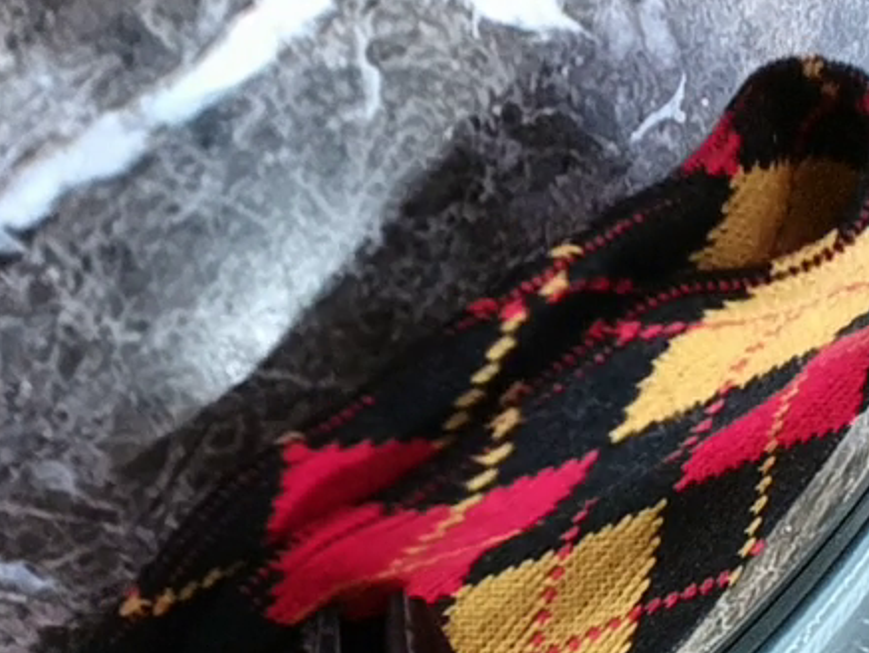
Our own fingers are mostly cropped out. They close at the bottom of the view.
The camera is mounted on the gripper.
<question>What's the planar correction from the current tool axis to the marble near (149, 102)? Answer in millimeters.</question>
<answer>24 millimeters to the left, 74 millimeters up.</answer>
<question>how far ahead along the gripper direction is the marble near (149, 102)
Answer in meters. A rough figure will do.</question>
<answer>0.01 meters.</answer>
